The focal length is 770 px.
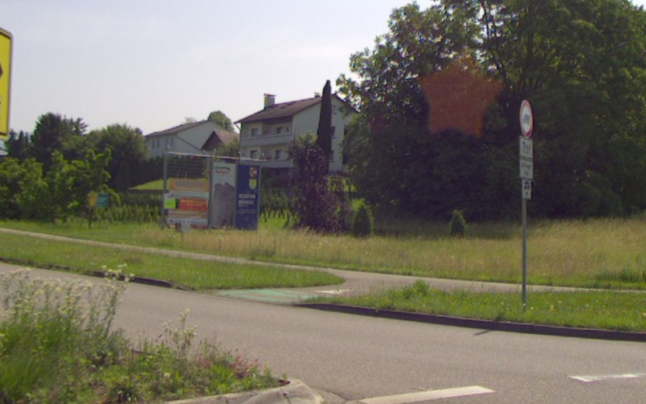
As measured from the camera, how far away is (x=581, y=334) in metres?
10.7

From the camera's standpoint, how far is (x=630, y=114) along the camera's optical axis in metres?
58.0

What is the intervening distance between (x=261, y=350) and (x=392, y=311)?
13.8 feet

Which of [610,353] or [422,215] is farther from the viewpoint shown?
[422,215]

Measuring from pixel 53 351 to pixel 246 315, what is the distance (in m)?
5.15

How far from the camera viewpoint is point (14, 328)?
22.1 feet

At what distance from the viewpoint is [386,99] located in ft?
188

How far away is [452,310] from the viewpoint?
11817 millimetres

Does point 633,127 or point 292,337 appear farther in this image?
point 633,127

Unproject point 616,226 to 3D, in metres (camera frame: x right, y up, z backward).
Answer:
(16.17, -1.32, -41.99)

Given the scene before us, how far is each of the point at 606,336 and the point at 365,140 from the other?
174 feet

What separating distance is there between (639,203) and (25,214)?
44.7m

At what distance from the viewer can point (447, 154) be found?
5388 centimetres

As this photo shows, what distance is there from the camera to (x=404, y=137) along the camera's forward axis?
2282 inches

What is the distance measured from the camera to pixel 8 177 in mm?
52275

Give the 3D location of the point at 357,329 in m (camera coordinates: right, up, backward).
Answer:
(0.47, -1.65, -10.38)

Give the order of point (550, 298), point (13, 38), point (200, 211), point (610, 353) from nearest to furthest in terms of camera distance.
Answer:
point (13, 38)
point (610, 353)
point (550, 298)
point (200, 211)

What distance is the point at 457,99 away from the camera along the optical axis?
55844 mm

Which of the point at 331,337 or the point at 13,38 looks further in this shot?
the point at 331,337

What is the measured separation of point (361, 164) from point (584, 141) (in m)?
17.5

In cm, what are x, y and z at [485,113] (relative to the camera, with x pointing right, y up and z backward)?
(1185, 621, -5604)

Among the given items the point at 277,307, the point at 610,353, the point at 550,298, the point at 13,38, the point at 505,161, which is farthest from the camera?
the point at 505,161

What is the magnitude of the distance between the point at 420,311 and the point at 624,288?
6.57 meters
